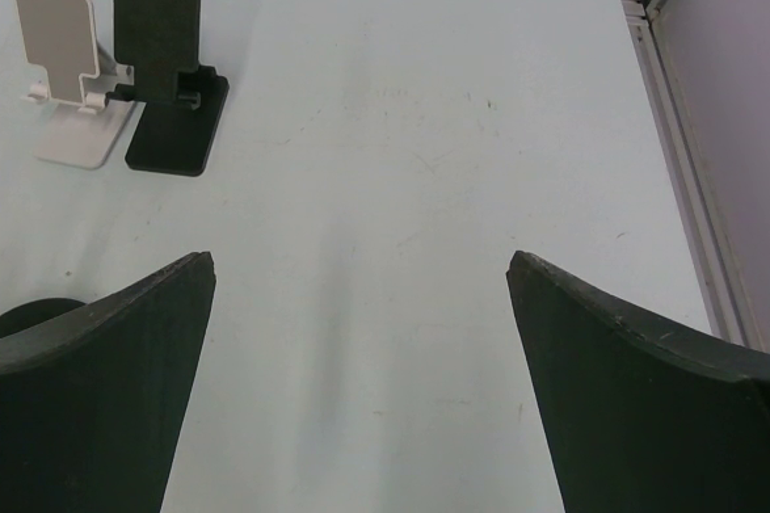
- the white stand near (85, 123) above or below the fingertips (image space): above
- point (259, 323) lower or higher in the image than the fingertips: lower
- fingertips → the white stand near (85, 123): 41.3 centimeters
